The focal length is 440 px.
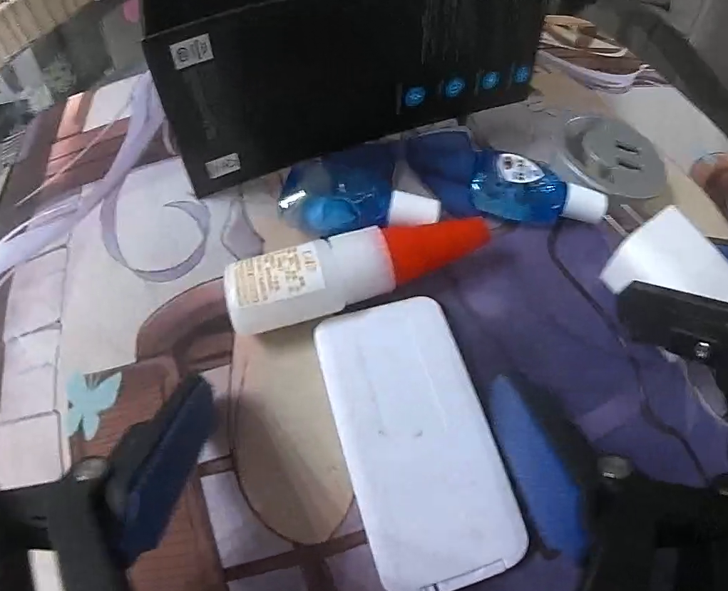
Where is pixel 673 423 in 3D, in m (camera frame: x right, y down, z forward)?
(0.104, 0.045, 0.116)

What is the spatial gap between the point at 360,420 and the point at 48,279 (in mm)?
138

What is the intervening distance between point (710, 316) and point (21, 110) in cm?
40.6

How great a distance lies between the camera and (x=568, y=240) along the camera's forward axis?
6.17 inches

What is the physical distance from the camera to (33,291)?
0.144 meters

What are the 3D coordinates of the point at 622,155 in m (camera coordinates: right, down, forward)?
(0.113, -0.058, 0.160)

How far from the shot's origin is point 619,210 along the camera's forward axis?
165 millimetres

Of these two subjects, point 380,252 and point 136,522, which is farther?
point 380,252

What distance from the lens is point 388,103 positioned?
0.560ft

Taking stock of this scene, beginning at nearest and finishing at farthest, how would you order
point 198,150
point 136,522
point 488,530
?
point 136,522 < point 488,530 < point 198,150

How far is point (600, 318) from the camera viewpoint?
138mm

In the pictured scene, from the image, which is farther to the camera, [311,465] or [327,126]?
[327,126]

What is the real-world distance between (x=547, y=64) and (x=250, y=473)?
27.2 centimetres

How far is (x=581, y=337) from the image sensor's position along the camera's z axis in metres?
0.135

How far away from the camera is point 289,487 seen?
0.111 metres

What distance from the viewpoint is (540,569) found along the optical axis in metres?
0.097

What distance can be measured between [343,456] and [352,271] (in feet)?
0.175

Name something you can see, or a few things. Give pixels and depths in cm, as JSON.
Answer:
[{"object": "white power bank", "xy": [418, 440], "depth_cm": 11.2}, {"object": "table", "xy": [22, 229], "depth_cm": 16.2}]
